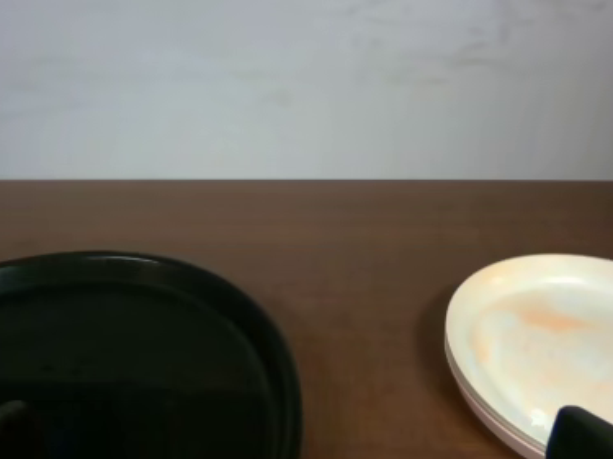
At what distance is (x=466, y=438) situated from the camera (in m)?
0.300

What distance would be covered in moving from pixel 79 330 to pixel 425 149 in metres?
0.424

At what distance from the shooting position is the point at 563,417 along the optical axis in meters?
0.092

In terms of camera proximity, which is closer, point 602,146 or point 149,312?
point 149,312

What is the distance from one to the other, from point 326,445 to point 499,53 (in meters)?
0.460

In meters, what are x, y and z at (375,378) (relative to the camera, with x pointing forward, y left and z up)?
(0.343, -0.044, -0.096)

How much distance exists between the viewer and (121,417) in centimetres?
31.7

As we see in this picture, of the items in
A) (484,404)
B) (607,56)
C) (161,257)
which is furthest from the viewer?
(607,56)

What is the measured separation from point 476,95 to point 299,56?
7.91 inches

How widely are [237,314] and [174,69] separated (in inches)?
13.45

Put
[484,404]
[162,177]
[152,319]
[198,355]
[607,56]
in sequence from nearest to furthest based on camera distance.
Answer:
[484,404] < [198,355] < [152,319] < [607,56] < [162,177]

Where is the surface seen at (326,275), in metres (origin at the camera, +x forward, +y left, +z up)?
(0.452, -0.016, -0.039)

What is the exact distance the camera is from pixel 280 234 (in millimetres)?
521

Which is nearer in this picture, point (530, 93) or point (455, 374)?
point (455, 374)

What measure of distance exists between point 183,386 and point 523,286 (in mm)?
253

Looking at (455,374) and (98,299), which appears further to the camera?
(98,299)

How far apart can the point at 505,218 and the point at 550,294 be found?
0.154m

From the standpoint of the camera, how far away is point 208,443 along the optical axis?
298 millimetres

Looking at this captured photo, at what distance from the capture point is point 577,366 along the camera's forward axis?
1.121ft

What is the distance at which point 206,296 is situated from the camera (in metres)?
0.410

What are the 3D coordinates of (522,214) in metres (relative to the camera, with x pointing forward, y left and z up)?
(0.541, -0.218, 0.015)

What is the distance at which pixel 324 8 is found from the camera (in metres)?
0.567

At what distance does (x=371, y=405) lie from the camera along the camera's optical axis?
32.2 cm
